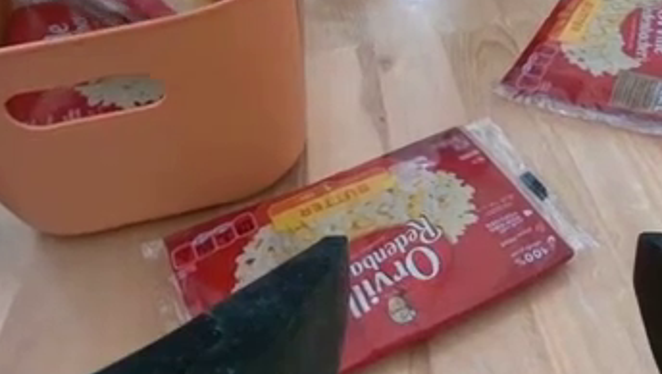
**From where this photo was taken, how far away is point <468, 268>? A rough figure will do. Tell me briefly.**
Looks like 26 cm.

**dist point <614, 24> to point <468, 268>? A rough figure will do. Answer in a sentence.**
My estimate is 21 cm.

**Camera-to-point <83, 243> range? A rough figure will do. Tell me briefly.**
Roughly 33 cm from the viewpoint.

**What's the range from the camera to point <66, 145>? A rough figure will do. Answer in a sentence.**
It's 28 cm away.

**Looking at this photo, what's the depth of point <358, 51>? A rough figure will do. Tell me briefly.**
42 cm from the camera.

**how far away is point <614, 24> from the camera in this shot
A rough figure will do. Answer in a sentence.**
Point <614, 24> sits about 37 cm away.

**From where this photo was taken, how far away is point <254, 43>? A rough figure will do. Tell me briefly.**
Estimated at 27 cm.

